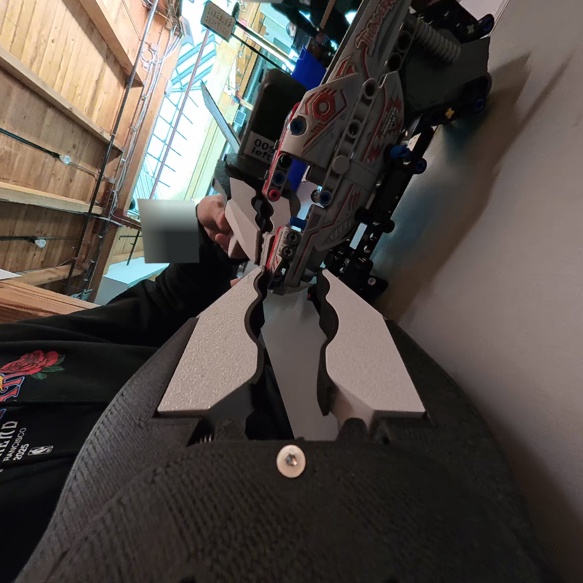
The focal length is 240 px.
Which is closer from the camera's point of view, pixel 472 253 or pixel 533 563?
pixel 533 563

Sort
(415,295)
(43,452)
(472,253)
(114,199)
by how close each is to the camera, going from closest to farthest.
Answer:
1. (472,253)
2. (415,295)
3. (43,452)
4. (114,199)

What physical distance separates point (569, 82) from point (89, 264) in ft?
20.881

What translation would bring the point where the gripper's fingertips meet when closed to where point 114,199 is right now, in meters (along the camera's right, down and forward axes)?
(-3.365, -1.739, 4.485)

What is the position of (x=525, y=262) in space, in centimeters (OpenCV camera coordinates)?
(8.5, -1.1, 8.9)

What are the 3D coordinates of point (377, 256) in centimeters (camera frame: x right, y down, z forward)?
(6.2, -2.5, 17.6)

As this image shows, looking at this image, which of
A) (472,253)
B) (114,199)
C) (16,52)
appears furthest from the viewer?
(114,199)

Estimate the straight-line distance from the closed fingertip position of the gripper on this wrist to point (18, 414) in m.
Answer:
0.294

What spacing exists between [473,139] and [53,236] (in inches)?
225.33

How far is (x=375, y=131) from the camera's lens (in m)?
0.118

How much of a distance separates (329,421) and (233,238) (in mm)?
178

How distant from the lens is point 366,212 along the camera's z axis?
13.2cm

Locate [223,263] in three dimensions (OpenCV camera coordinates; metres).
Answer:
(-0.108, -0.044, 0.387)

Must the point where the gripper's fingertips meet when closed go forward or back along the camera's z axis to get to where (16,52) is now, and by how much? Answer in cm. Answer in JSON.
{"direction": "forward", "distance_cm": 241.9}

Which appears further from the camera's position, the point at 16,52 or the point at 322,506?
the point at 16,52

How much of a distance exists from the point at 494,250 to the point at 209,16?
4081mm

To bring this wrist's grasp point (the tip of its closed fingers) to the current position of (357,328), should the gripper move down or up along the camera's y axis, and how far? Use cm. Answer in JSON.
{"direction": "down", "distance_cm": 2.8}

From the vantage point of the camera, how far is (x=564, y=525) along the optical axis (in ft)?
0.199

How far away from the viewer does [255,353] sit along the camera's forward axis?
79 millimetres

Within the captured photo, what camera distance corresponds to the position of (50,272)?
4085 millimetres

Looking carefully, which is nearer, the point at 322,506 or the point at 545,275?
the point at 322,506

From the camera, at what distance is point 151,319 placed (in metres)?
0.414

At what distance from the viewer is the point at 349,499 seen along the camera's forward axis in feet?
0.147

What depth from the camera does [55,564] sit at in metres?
0.040

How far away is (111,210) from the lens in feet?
15.172

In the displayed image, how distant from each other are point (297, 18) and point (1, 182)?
3.757 metres

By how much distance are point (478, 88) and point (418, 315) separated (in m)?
0.120
